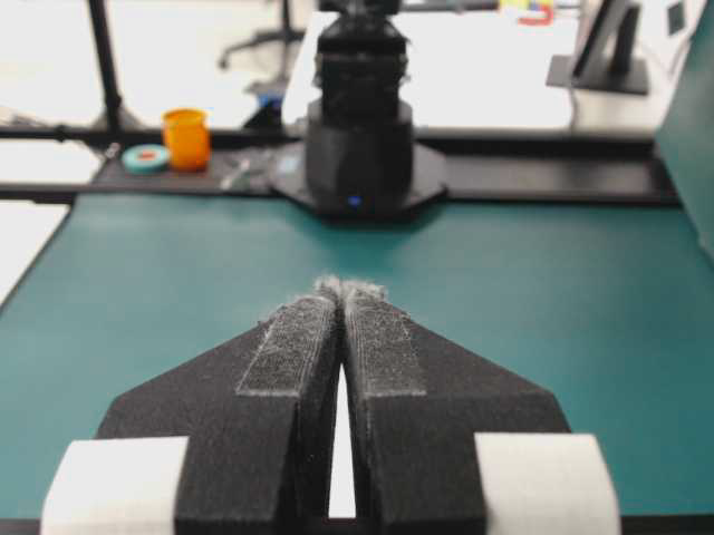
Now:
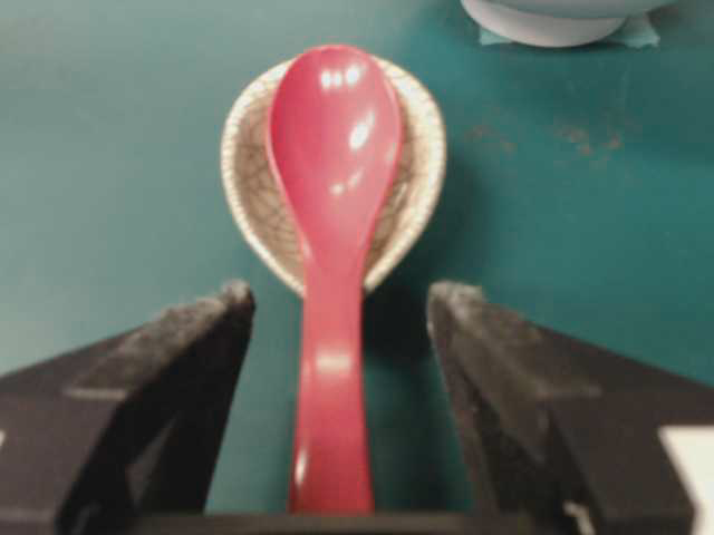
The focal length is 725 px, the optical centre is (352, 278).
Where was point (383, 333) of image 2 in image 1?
out of view
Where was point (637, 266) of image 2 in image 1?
out of view
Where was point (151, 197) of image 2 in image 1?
out of view
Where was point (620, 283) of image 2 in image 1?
out of view
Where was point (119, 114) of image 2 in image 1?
out of view
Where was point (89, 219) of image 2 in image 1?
out of view
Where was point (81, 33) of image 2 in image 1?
out of view
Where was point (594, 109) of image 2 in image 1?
out of view
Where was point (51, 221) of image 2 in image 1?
out of view
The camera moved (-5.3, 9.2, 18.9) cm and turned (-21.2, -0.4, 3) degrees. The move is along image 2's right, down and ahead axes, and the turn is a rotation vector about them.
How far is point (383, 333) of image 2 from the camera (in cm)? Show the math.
In image 1: out of view, so can't triangulate
Estimated depth: about 20.0 cm
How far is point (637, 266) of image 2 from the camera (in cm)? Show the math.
In image 1: out of view, so can't triangulate
Estimated depth: about 21.0 cm
